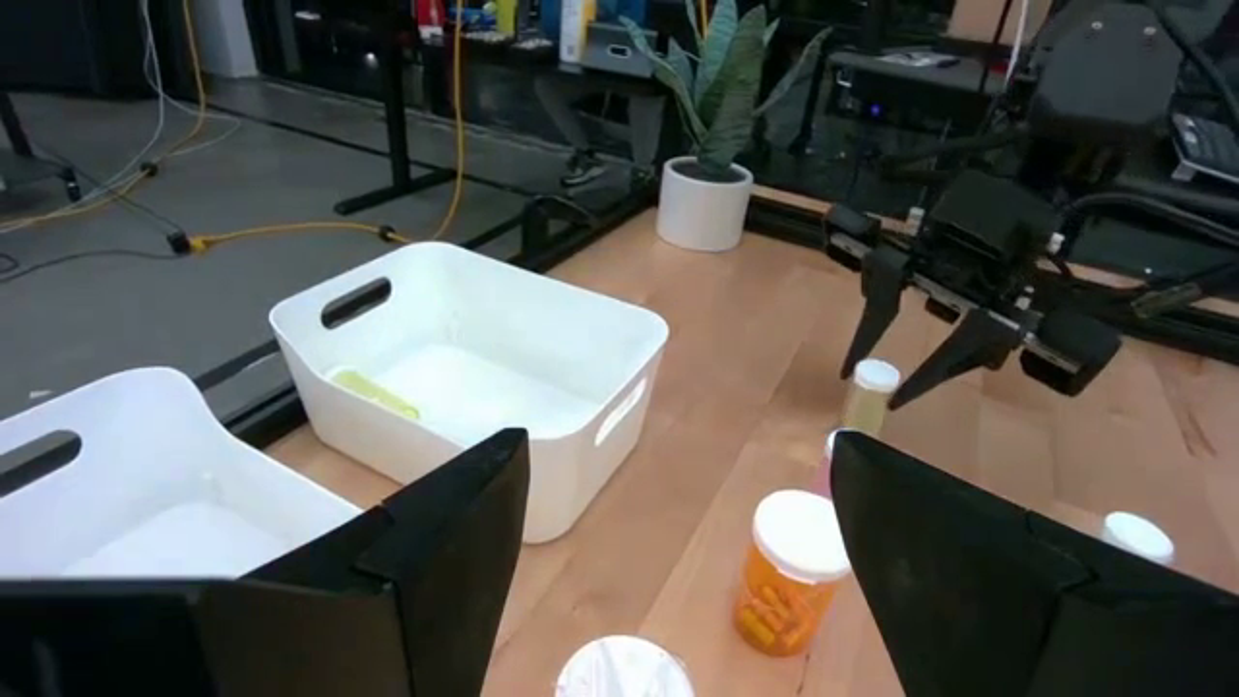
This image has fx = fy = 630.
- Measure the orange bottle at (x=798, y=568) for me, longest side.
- approx. 8 cm
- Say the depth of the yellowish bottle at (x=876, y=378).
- approx. 38 cm
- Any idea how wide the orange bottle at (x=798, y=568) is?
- approx. 4 cm
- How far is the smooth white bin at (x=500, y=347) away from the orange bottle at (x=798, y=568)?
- approx. 26 cm
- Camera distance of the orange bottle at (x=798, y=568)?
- approx. 25 cm
